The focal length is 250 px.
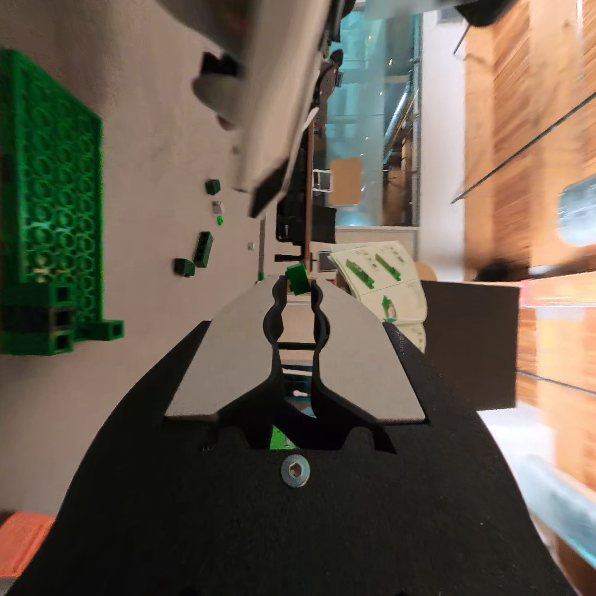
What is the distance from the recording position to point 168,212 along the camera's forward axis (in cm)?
17.2

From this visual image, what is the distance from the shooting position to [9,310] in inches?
3.17

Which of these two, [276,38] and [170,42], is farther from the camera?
[170,42]

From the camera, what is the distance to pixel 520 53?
3338 mm

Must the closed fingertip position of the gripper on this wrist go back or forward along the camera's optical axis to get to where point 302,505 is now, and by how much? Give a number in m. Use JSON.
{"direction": "back", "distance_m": 0.098}

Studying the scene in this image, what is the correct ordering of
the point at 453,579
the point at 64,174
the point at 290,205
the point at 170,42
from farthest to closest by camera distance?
the point at 290,205, the point at 170,42, the point at 64,174, the point at 453,579

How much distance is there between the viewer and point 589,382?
239.4 cm

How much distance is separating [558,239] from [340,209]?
2.634 meters

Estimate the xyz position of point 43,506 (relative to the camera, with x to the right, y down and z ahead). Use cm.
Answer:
(-9.7, 8.0, 9.6)

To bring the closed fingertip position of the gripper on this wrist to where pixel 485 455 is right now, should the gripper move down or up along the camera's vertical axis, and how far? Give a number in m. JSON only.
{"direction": "down", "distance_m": 0.045}

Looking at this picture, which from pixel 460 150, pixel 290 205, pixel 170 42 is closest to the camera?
pixel 170 42

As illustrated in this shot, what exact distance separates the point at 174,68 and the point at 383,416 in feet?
0.802

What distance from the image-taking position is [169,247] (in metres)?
0.176

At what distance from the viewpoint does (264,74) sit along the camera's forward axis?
7.2cm

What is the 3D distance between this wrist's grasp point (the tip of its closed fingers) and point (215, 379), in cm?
8.2

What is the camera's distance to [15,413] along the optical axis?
0.086 metres

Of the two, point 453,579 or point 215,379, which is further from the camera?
point 215,379

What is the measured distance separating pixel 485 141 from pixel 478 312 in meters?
4.740

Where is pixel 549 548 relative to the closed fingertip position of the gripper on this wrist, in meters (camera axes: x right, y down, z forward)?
(2.400, 2.397, 2.242)

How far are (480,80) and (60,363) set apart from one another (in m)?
5.839

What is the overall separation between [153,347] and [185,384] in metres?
0.109

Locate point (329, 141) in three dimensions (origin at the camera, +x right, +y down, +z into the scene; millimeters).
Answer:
(536, -2635, 4215)

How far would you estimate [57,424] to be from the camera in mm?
100

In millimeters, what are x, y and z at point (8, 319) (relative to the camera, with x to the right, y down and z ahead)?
(-93, 7, 80)

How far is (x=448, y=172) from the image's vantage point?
12.798ft

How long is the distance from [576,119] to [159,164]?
415.3cm
